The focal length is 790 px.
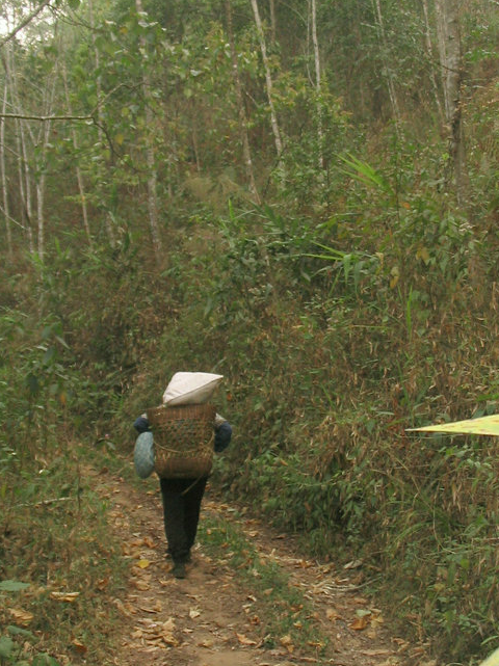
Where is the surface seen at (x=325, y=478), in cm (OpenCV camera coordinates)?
(51, 97, 522)

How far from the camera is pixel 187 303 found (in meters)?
6.72

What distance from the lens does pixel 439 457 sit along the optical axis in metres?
4.24

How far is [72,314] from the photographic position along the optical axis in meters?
5.80

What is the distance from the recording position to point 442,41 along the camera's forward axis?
5.36 meters

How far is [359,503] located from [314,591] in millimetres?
624

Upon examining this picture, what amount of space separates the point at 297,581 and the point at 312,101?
339 cm

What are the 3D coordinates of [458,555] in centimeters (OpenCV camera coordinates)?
(99, 105, 370)

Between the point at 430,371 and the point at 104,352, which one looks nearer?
the point at 430,371

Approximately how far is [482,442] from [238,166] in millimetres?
3298

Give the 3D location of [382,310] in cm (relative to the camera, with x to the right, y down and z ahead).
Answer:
(83, -14, 496)

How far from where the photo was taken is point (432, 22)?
621 centimetres

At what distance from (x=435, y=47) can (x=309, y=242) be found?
186 centimetres

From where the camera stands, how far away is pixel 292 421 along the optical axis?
224 inches

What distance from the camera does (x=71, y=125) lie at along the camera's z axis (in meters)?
5.15

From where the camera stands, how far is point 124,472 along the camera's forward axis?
632 cm

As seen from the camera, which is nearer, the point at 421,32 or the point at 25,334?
the point at 25,334

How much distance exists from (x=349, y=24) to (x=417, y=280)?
2.36 meters

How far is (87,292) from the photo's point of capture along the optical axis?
617 cm

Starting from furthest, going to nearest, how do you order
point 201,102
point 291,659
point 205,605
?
1. point 201,102
2. point 205,605
3. point 291,659

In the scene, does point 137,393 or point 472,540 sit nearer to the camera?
point 472,540

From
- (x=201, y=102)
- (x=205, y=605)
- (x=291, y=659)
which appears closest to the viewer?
(x=291, y=659)

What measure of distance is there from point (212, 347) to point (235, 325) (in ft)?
0.86
